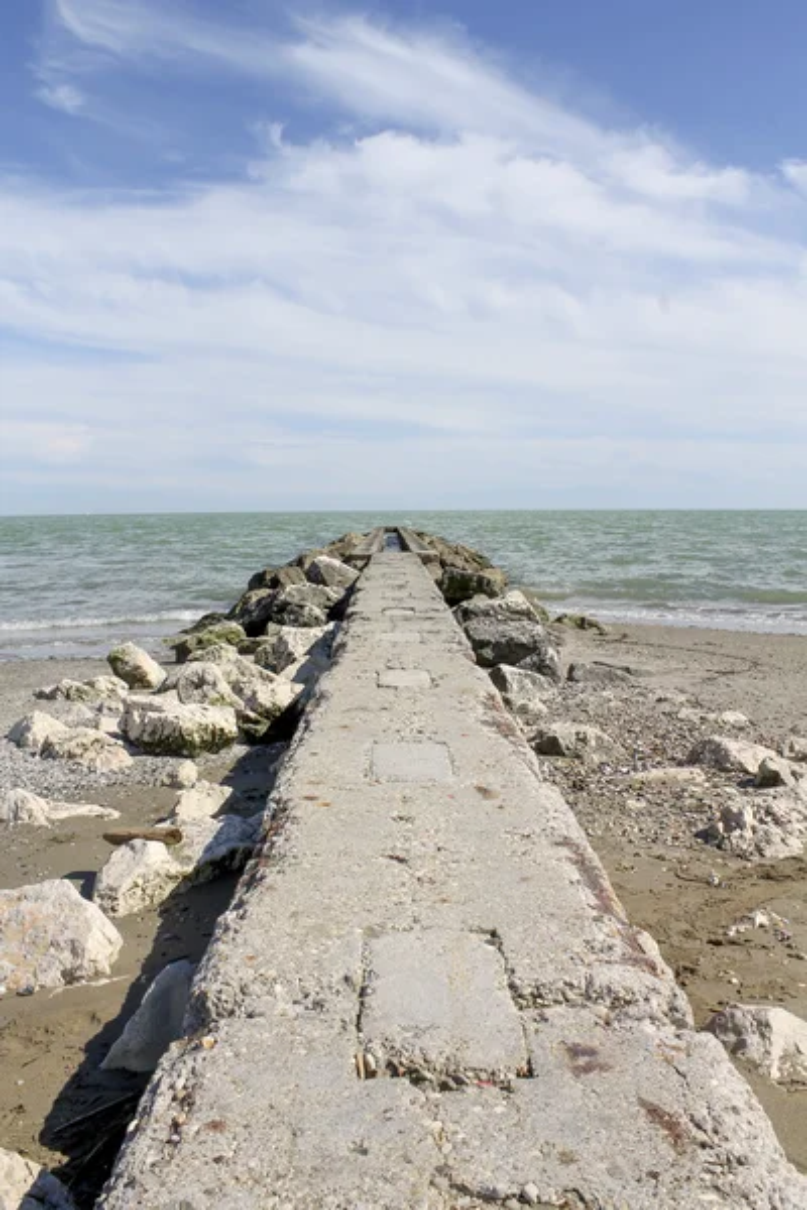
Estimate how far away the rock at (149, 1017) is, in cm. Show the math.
Opposite edges: (188, 959), (118, 1071)
True size ≈ 37.3 cm
Size in the image = √((188 - 118)² + (1071 - 959)²) = 132 px
Focal length ≈ 930 px
Distance from the camera = focal length × true size / size in the image = 930 × 37.3 / 132 = 262.8 cm
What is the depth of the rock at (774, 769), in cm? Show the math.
Opposite edges: (755, 777), (797, 777)
True size ≈ 22.8 cm
Size in the image = 797 - 755 = 42 px
Distance from the camera = focal length × true size / size in the image = 930 × 22.8 / 42 = 504.9 cm
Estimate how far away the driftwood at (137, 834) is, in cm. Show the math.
Opposite edges: (102, 835), (182, 835)
True size ≈ 35.2 cm
Size in the image = 182 - 102 = 80 px
Distance from the camera = focal length × true size / size in the image = 930 × 35.2 / 80 = 409.2 cm
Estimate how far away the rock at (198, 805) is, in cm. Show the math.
Opposite edges: (172, 816), (232, 788)
True size ≈ 32.2 cm
Size in the image = √((232 - 172)² + (816 - 788)²) = 66 px
Distance from the camera = focal length × true size / size in the image = 930 × 32.2 / 66 = 453.7 cm
